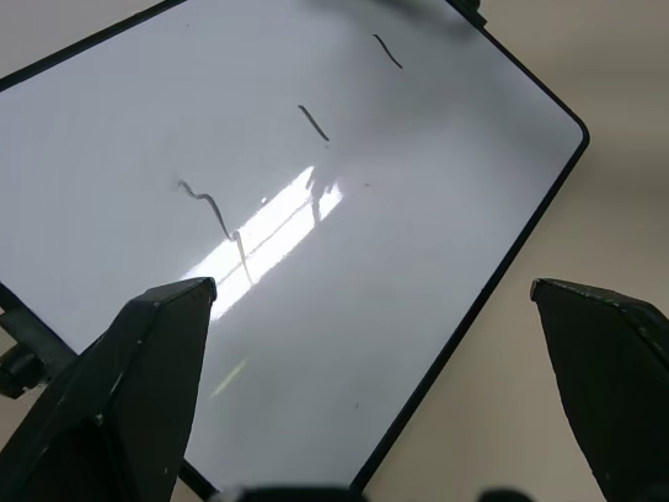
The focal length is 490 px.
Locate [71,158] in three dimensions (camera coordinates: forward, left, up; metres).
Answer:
(0.178, 0.097, 0.034)

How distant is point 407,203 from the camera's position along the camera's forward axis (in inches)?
8.78

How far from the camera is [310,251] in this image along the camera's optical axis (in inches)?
7.85

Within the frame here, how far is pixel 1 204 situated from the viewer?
0.164 meters

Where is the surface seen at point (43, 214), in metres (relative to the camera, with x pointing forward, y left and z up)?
(0.167, 0.101, 0.013)

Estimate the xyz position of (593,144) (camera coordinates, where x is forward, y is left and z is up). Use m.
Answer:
(0.299, -0.160, 0.066)

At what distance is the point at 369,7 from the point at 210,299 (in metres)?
0.223

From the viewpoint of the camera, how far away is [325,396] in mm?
177

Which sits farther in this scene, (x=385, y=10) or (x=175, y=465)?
(x=385, y=10)

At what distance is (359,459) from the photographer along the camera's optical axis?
6.74 inches

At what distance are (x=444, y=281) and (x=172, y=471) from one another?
15.5 cm

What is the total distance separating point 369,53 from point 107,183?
0.149 metres

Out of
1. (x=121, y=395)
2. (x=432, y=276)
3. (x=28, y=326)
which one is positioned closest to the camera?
(x=121, y=395)

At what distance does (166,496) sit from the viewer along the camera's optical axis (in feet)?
0.245

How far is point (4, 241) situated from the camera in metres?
0.160

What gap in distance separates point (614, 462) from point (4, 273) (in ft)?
0.569

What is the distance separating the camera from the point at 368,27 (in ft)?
0.857

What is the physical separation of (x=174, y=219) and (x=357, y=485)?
117 millimetres

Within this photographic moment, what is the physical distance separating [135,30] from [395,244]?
0.482ft

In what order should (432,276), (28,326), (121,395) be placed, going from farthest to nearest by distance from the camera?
(432,276) > (28,326) > (121,395)

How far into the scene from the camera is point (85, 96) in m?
0.189

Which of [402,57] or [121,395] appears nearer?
[121,395]
